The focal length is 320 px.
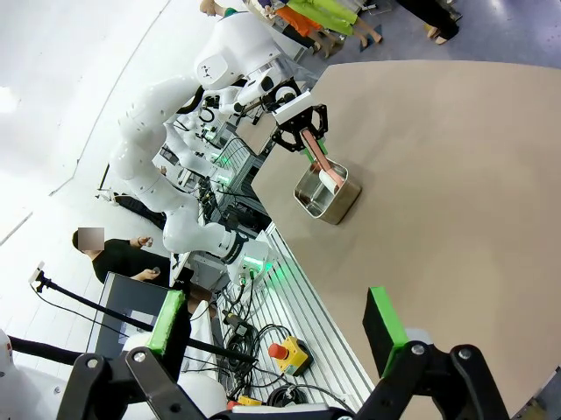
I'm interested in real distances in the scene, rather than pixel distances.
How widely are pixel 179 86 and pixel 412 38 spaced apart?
245.6 centimetres

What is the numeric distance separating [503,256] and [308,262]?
438 millimetres

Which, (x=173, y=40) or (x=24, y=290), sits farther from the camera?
(x=173, y=40)

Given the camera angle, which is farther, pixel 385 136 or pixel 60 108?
pixel 60 108

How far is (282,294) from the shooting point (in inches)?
39.81

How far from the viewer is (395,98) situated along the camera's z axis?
0.712 m

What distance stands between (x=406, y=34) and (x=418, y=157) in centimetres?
254.7

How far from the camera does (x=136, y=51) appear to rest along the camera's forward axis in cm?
361.7

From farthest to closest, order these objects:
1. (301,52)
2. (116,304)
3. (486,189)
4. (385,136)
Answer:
(301,52) → (116,304) → (385,136) → (486,189)

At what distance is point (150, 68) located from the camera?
12.409 feet

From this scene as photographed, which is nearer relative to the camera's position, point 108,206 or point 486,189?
point 486,189

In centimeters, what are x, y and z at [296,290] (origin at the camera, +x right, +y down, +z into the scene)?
(4.7, 23.1, 95.7)

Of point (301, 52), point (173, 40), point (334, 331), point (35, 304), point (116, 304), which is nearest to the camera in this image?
point (334, 331)

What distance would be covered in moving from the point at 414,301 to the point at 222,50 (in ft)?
1.870

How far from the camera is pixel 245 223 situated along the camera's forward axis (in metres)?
2.779

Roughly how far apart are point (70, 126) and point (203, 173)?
126.36 inches

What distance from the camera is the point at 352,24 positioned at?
311.6 cm

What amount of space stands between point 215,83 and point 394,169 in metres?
0.404

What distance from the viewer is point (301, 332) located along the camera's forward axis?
848 mm

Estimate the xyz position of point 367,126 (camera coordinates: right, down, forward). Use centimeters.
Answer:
(21.8, -22.6, 76.6)

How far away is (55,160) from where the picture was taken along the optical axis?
4.010 m

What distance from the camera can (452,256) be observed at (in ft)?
1.377

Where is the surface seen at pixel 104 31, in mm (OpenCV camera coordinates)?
(-2416, -2527, 3351)
